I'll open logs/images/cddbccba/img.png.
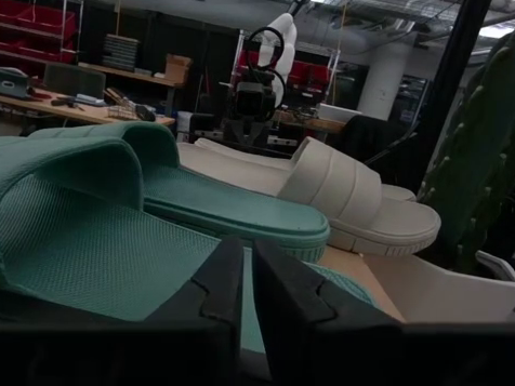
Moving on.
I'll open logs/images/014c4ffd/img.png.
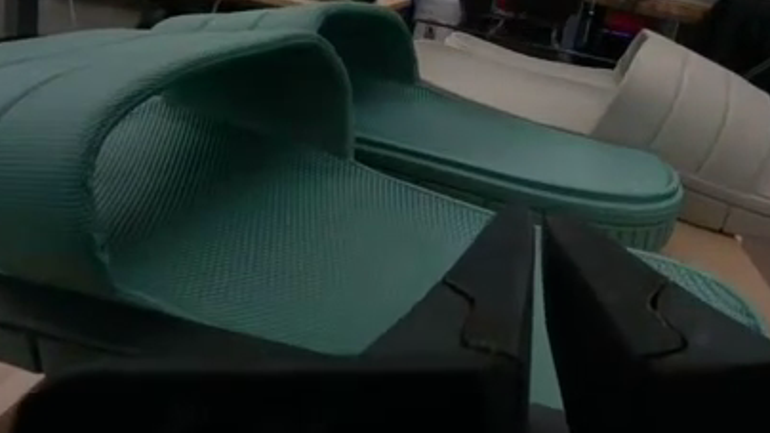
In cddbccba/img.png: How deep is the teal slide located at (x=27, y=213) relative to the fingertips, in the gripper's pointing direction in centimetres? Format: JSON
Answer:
{"estimate_cm": 5.8}
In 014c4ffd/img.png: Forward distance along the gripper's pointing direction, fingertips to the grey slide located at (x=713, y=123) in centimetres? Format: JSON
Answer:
{"estimate_cm": 17.3}
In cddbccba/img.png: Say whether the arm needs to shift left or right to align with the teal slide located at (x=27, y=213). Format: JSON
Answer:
{"estimate": "left"}
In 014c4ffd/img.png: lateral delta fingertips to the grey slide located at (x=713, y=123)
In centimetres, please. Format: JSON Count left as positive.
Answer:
{"left_cm": -9.8}
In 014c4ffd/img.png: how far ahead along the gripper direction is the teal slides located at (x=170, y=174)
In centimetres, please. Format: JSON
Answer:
{"estimate_cm": 5.2}
